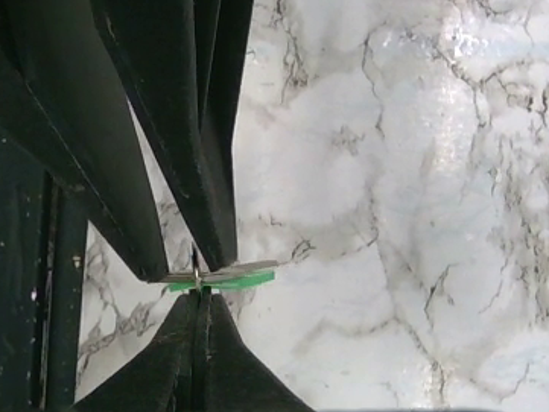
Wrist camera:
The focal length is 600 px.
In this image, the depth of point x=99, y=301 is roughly 0.331 metres.
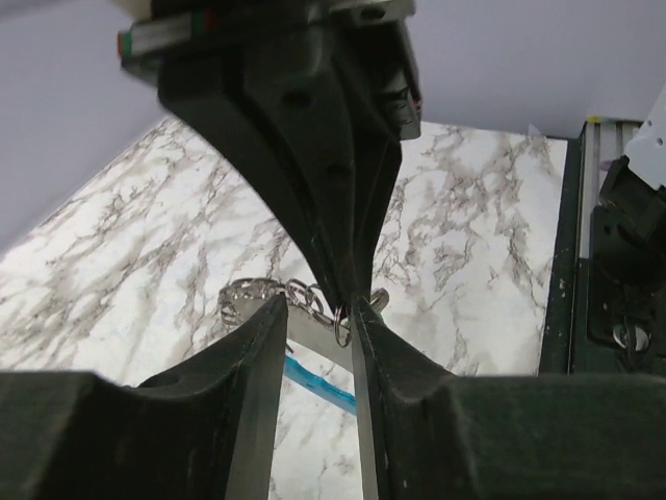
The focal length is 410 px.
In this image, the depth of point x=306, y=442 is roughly 0.368 metres.
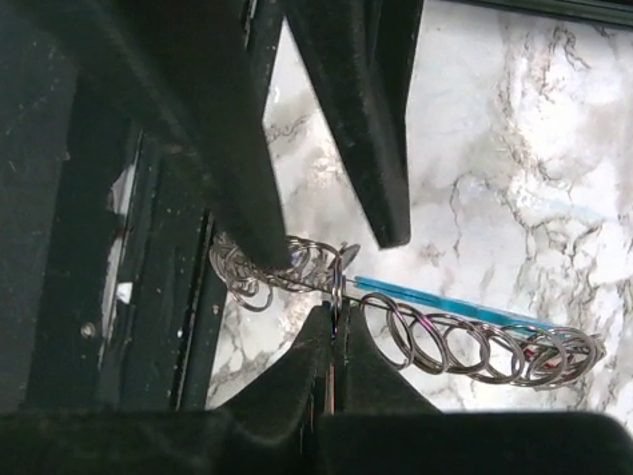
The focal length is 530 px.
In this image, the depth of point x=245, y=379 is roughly 0.394 metres.
